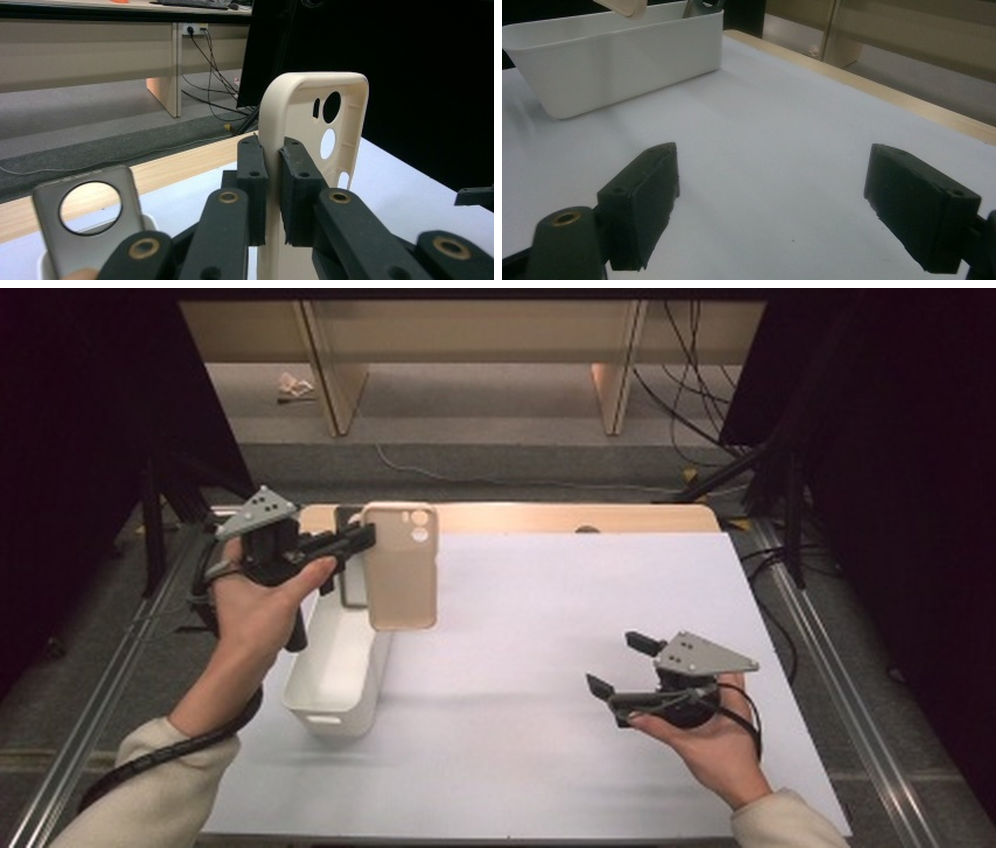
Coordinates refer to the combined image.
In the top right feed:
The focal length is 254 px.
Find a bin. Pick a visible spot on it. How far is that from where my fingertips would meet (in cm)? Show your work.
Where the fingertips would meet: at (768, 154), depth ≈ 11.2 cm
Bin: at (617, 57), depth ≈ 31.5 cm
Ahead = object depth − fingertip depth = 31.5 − 11.2 = 20.3 cm
Right of the fingertips ≈ -17.2 cm
Down from the fingertips ≈ -10.9 cm
Distance = √(ahead² + right² + down²) = √(20.3² + (-17.2)² + (-10.9)²) = 28.8 cm
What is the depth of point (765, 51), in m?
0.577
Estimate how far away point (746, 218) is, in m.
0.222
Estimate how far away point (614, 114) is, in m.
0.331
